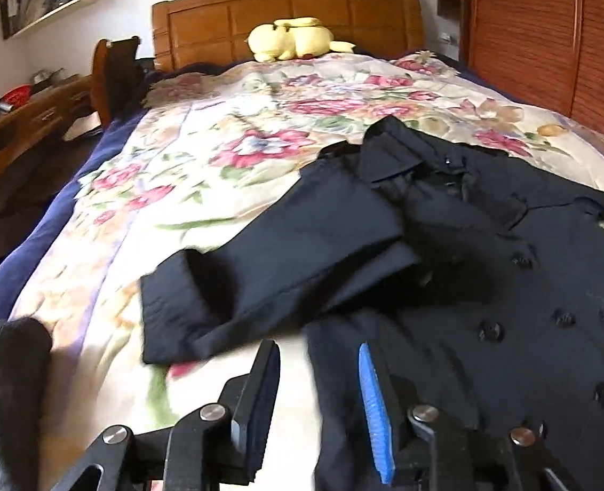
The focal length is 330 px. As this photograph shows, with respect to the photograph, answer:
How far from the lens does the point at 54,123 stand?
3.551 feet

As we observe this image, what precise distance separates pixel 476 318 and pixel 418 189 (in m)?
0.221

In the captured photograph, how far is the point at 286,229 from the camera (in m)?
0.283

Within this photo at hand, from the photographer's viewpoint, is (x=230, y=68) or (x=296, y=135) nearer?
(x=296, y=135)

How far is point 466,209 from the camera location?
1.254 feet

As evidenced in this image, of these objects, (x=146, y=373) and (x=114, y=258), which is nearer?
(x=146, y=373)

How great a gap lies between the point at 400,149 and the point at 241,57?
1337 millimetres

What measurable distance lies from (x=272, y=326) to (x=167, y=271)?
0.346ft

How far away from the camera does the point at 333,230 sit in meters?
0.264

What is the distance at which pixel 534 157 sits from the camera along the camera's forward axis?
0.547 metres

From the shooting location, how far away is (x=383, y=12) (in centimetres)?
142.7

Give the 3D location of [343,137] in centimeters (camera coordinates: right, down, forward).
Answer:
(8.1, -21.5, 63.3)

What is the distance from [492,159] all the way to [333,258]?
1.323ft

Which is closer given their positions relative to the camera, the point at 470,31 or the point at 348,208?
the point at 348,208

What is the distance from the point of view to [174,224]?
0.426 metres

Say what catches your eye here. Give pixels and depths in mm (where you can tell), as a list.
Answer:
- floral quilt (275, 125): 725 mm
- blue sheet (33, 233)

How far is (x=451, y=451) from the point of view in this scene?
0.057 metres

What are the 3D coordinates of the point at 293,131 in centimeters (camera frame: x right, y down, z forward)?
(-2.1, -24.6, 68.4)
